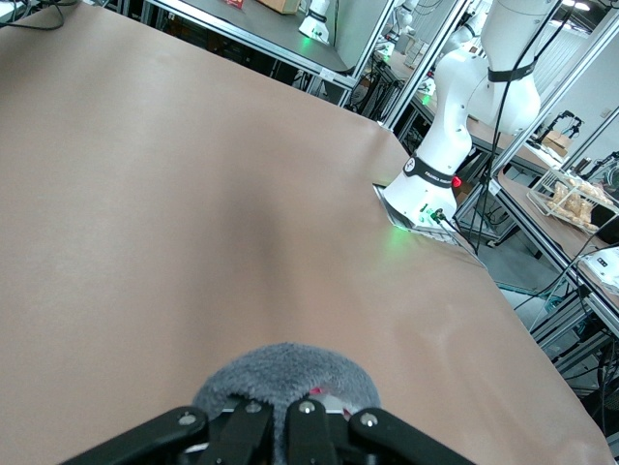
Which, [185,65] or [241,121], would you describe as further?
[185,65]

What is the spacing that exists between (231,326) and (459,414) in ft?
1.188

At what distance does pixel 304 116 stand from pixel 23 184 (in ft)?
2.921

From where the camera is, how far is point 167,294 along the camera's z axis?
0.490 metres

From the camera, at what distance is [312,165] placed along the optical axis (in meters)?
0.994

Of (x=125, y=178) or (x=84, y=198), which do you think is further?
(x=125, y=178)

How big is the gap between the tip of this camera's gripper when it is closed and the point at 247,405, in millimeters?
48

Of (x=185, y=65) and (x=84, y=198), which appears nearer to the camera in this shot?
(x=84, y=198)

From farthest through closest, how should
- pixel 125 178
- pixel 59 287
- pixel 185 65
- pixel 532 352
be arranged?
pixel 185 65
pixel 532 352
pixel 125 178
pixel 59 287

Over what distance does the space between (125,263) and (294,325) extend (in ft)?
0.808

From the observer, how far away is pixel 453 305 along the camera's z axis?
0.770 m

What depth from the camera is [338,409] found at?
4.81 inches

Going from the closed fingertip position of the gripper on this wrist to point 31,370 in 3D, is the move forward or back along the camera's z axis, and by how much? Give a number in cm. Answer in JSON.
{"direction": "forward", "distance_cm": 19.4}

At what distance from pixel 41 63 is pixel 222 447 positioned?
3.215 feet

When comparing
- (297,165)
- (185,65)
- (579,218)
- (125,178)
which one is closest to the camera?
(125,178)

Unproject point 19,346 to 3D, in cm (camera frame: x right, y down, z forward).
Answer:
(-29.0, 10.9, 36.9)

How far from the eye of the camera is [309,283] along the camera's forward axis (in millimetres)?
629

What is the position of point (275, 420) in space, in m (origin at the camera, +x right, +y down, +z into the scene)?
(-0.012, 0.058, 0.117)

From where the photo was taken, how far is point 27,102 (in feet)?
2.185

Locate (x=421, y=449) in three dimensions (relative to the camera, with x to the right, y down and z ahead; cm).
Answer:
(2.8, 5.5, 9.6)

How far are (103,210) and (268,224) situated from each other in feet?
0.903

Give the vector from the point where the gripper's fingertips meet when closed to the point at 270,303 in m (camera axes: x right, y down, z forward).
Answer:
(-0.052, 0.037, 0.392)

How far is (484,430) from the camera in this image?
0.549 metres

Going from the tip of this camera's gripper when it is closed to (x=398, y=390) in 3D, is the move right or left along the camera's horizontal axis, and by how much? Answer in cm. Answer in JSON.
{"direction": "right", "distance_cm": 13.5}

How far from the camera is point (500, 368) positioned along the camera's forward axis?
0.678 meters

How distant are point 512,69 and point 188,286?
678 mm

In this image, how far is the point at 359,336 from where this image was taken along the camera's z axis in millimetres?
586
